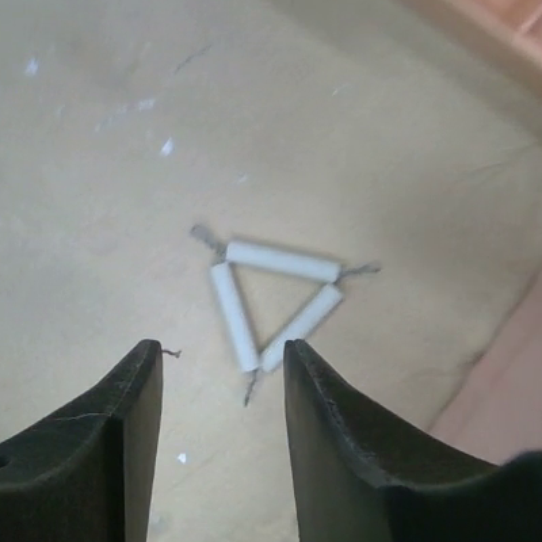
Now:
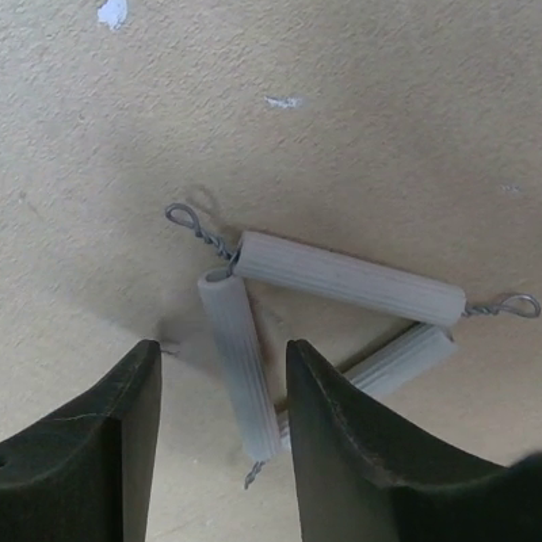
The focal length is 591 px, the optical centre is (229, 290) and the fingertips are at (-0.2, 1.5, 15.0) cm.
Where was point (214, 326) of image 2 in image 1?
[216, 288]
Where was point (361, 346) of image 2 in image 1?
[293, 296]
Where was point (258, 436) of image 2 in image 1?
[244, 354]
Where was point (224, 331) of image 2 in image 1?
[221, 290]
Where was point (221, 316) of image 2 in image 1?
[219, 283]
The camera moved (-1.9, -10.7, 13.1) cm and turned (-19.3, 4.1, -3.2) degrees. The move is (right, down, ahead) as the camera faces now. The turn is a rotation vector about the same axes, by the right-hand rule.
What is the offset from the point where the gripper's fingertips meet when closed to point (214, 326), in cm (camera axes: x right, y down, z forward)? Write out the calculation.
Same point in image 1: (216, 288)
Lens distortion: small
With the camera's turn undone = (216, 288) rotated by (19.3, -4.1, 3.2) degrees = (177, 78)
Parallax in y = 78 - 326 = -248 px
Pixels from centre = 78 - 290 = -212 px
Depth = (focal length * move down - pixels from centre * move ahead) / parallax = (591 * (-10.7) - (-212) * 13.1) / (-248) = (-6323.7 - (-2777.2)) / (-248) = -3546.5 / (-248) = 14.3 cm
Right of the camera = (x - centre x) * depth / focal length = (214 - 229) * 14.3 / 591 = -0.4 cm
Down from the camera = (y - centre y) * depth / focal length = (326 - 290) * 14.3 / 591 = 0.9 cm
From the fingertips = (right, down, depth) - fingertips = (-0.4, 0.9, 14.3) - (-0.2, 1.5, 15.0) = (-0.2, -0.6, -0.7) cm
Between the fingers? yes
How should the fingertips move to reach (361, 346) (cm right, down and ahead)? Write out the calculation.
Same point in image 1: (293, 296)
Lens distortion: small
With the camera's turn undone = (293, 296) rotated by (19.3, -4.1, 3.2) degrees = (258, 93)
Parallax in y = 93 - 346 = -253 px
Pixels from centre = 93 - 290 = -197 px
Depth = (focal length * move down - pixels from centre * move ahead) / parallax = (591 * (-10.7) - (-197) * 13.1) / (-253) = (-6323.7 - (-2580.7)) / (-253) = -3743 / (-253) = 14.8 cm
Right of the camera = (x - centre x) * depth / focal length = (361 - 229) * 14.8 / 591 = 3.3 cm
Down from the camera = (y - centre y) * depth / focal length = (346 - 290) * 14.8 / 591 = 1.4 cm
From the fingertips = (right, down, depth) - fingertips = (3.3, 1.4, 14.8) - (-0.2, 1.5, 15.0) = (3.5, -0.1, -0.2) cm
Between the fingers? maybe
